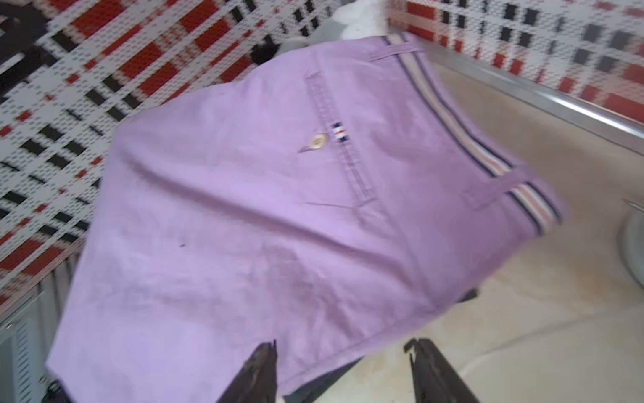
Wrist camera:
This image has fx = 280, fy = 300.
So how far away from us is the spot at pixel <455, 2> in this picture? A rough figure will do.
Roughly 18 inches.
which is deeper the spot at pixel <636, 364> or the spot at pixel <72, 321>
I think the spot at pixel <636, 364>.
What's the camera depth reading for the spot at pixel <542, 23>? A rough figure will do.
15 inches, roughly.
